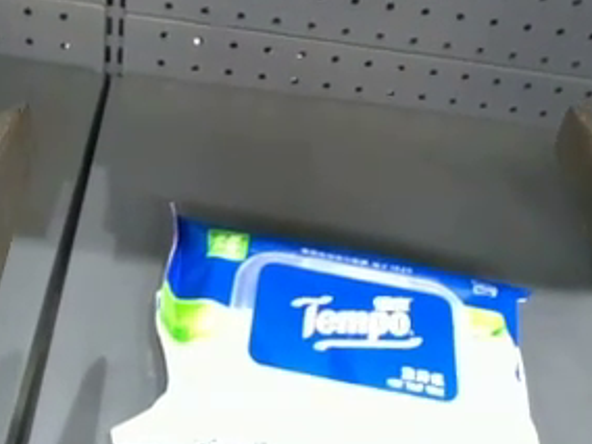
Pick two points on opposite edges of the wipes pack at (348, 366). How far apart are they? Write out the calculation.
Real size ≈ 17.4 cm
Edges: (159, 334), (525, 397)
Size in pixels = √((525 - 159)² + (397 - 334)²) = 371 px
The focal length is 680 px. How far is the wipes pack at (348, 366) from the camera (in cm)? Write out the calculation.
Distance from the camera = focal length × real size / size in pixels = 680 × 17.4 / 371 = 31.9 cm
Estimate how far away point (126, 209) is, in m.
0.414
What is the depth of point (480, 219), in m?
0.456
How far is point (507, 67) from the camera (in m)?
0.501
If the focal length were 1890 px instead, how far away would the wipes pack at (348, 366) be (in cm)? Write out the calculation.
Distance from the camera = focal length × real size / size in pixels = 1890 × 17.4 / 371 = 88.6 cm
